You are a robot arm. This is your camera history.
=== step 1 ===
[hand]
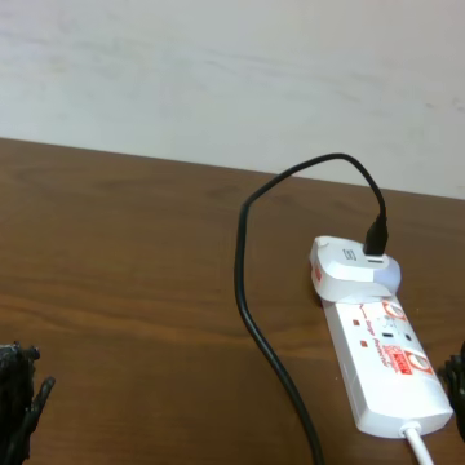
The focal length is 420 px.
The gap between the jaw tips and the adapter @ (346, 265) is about 26.0cm.
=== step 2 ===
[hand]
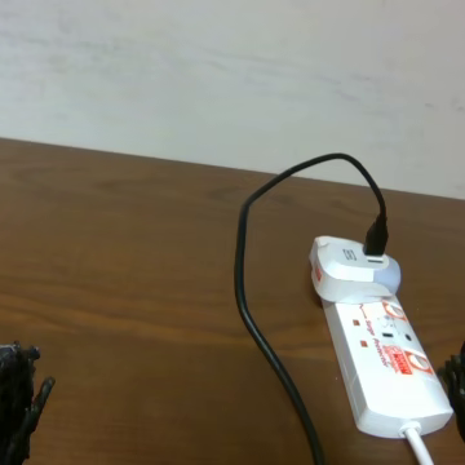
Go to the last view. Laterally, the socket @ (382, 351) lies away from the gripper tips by 10.4cm to the right.
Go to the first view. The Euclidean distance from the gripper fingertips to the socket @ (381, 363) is 22.5cm.
